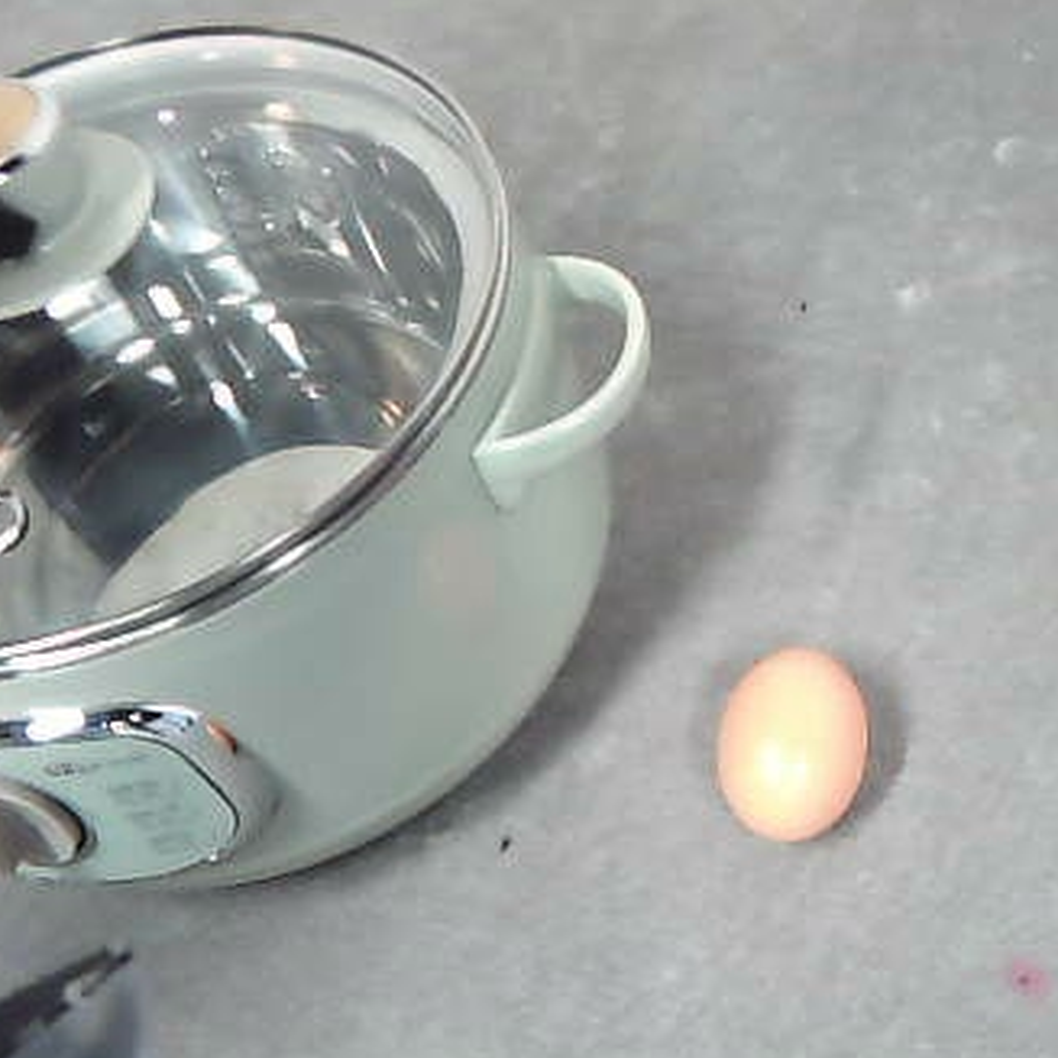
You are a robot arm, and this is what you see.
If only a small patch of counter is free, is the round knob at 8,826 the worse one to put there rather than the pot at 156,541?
No.
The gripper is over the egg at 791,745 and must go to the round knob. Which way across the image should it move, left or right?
Left.
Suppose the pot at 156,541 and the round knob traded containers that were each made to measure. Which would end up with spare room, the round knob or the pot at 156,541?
The round knob.
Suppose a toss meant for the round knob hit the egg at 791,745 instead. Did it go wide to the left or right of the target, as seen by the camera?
Right.
